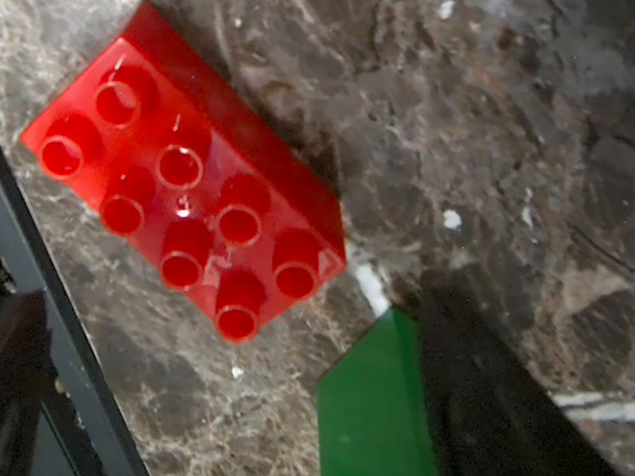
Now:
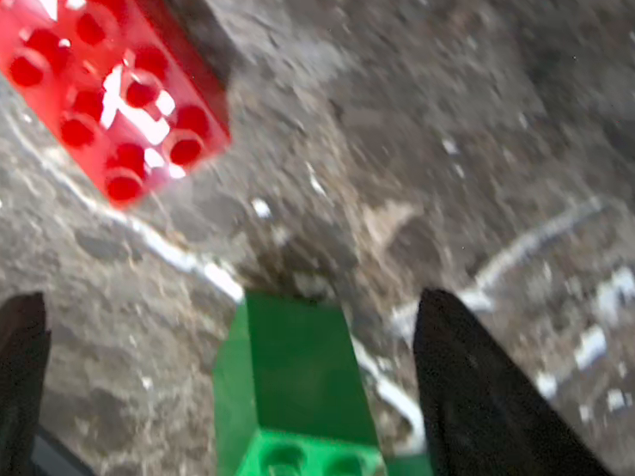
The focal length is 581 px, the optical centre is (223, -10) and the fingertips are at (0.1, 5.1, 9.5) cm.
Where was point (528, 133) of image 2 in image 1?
out of view
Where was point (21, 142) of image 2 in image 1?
[219, 47]
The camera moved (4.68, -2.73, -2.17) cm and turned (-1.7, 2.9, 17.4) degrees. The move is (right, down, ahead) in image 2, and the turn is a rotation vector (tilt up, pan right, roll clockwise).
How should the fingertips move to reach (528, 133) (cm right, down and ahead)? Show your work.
Match in image 1: out of view, so can't triangulate
Depth by eye ≈ 15.4 cm
Right of the camera ≈ 8.1 cm
Down from the camera ≈ 3.5 cm
From the fingertips = (right, down, depth) − fingertips = (8.1, 3.5, 15.4) − (0.1, 5.1, 9.5) = (8.0, -1.6, 5.9) cm
Between the fingers? no
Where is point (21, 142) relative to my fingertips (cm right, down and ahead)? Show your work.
Match in image 1: (219, 47)
Lens distortion: small
With the camera's turn undone = (219, 47) rotated by (1.7, -2.9, -17.4) degrees = (205, 33)
Disparity in x = 205 − 21 = 184 px
Pixels from centre = 205 − 223 = -18 px
Depth = (focal length × move right − pixels from centre × move ahead) ÷ disparity = (581 × 4.68 − (-18) × (-2.17)) ÷ 184 = (2719.08 − 39.06) ÷ 184 = 2680.02 ÷ 184 = 14.6 cm
Right of the camera ≈ -5.1 cm
Down from the camera ≈ 3.5 cm
From the fingertips = (right, down, depth) − fingertips = (-5.1, 3.5, 14.6) − (0.1, 5.1, 9.5) = (-5.2, -1.6, 5.1) cm
Between the fingers? no
